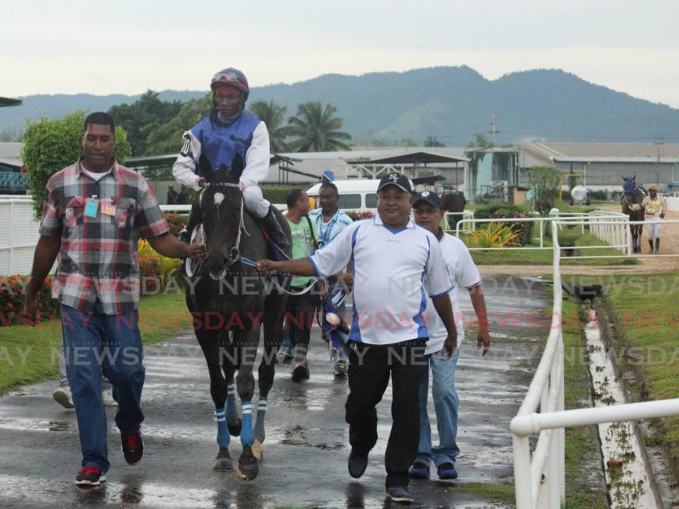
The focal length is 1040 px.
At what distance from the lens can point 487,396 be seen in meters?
10.4

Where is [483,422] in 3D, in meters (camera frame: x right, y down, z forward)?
(1.25, 1.47, 9.10)

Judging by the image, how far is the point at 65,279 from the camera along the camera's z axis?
21.0 ft

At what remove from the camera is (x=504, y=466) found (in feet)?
24.6

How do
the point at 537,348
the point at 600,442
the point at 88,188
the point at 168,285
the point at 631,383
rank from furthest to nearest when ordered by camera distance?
the point at 168,285 > the point at 537,348 > the point at 631,383 > the point at 600,442 > the point at 88,188

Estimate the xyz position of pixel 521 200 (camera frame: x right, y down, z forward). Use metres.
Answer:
(13.84, -4.14, 79.50)

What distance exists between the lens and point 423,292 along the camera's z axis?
6.44 metres

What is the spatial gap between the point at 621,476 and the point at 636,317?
7.80m

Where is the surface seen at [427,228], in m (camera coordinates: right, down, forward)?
(0.63, -0.19, 7.45)

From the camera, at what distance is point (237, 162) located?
24.1 feet

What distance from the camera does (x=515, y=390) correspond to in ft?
35.4

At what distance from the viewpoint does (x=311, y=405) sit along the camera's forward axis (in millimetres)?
9646

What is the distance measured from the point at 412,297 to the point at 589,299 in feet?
48.5

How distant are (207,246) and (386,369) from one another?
148cm

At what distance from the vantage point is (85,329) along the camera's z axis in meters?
6.38

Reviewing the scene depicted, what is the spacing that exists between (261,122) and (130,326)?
2.10 meters

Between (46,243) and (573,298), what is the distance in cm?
1520

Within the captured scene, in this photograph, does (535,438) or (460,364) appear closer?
(535,438)

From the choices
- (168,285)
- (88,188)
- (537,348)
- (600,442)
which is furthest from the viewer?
(168,285)

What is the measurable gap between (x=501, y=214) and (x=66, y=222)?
27.7 meters

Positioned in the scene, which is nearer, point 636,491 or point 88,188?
point 88,188

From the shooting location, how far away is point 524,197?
77.6 m
